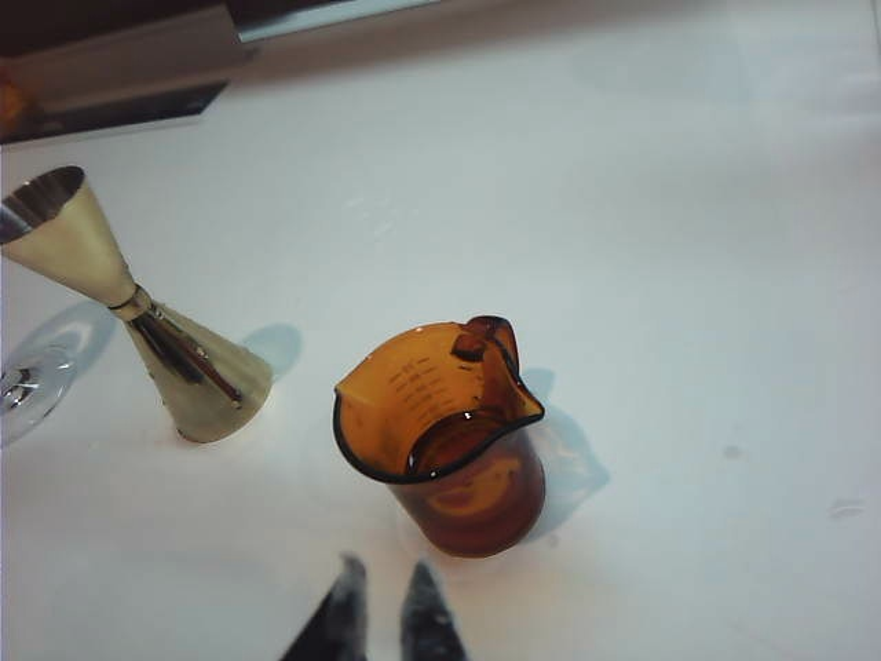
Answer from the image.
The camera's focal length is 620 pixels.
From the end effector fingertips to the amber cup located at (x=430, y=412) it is 134 millimeters.
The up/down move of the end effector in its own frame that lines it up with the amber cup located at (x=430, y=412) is 65 millimeters down.
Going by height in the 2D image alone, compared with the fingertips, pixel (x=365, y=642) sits lower.
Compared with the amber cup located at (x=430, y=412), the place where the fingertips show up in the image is lower.
